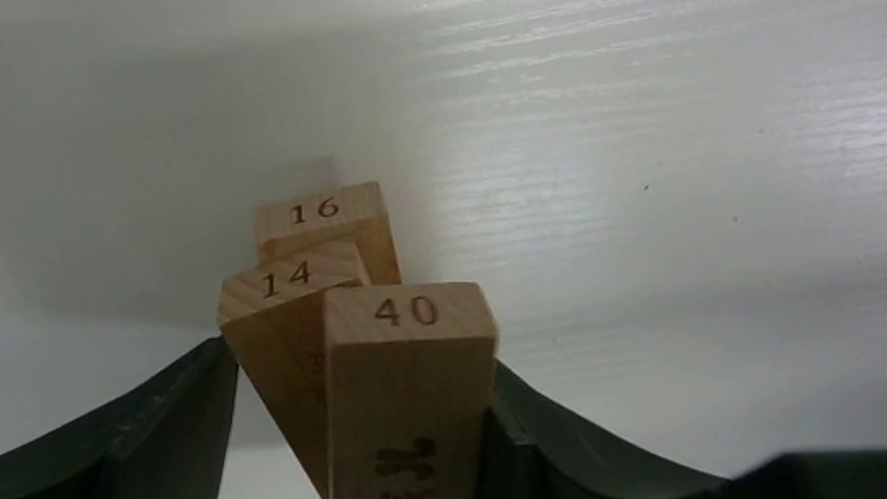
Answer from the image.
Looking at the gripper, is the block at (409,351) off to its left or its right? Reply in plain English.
To grasp the block at (409,351), the jaws have to slide right.
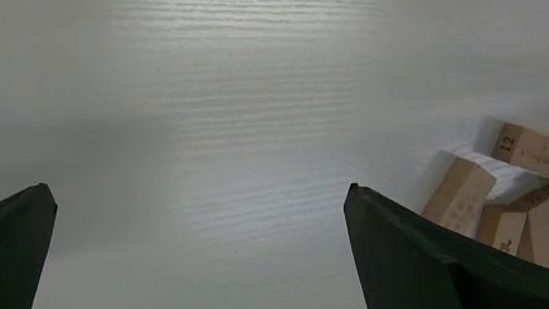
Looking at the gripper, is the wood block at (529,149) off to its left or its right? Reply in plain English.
To grasp the wood block at (529,149), the jaws have to slide right.
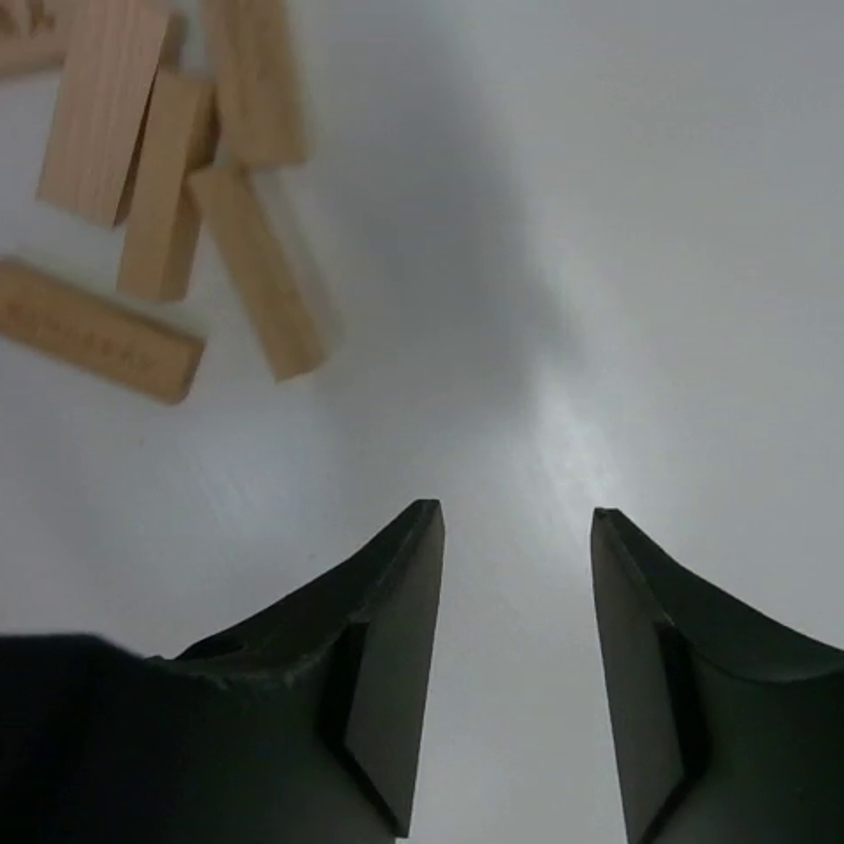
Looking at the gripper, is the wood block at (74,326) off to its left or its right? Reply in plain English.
To grasp the wood block at (74,326), the jaws have to slide left.
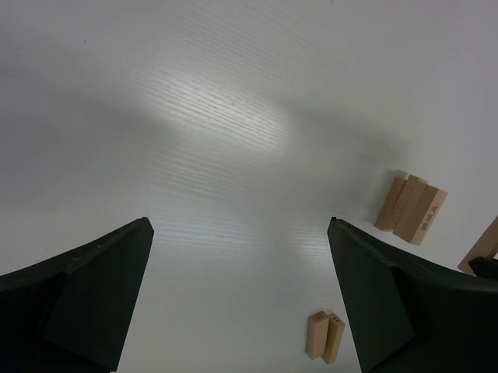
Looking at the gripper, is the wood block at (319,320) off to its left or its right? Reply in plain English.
To grasp the wood block at (319,320), the jaws have to slide right.
